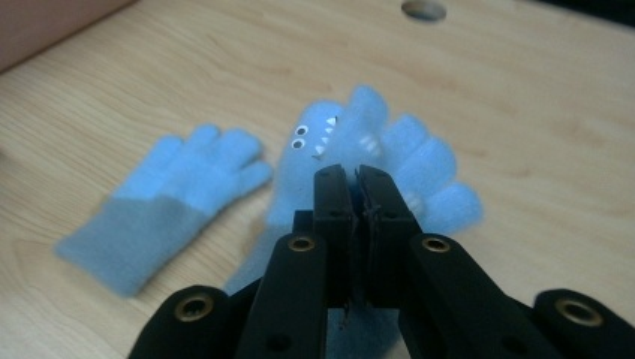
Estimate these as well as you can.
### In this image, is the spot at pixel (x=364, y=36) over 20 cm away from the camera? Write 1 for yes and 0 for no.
1

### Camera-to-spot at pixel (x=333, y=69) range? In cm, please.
29.5 cm.

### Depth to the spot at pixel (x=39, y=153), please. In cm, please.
23.5 cm.

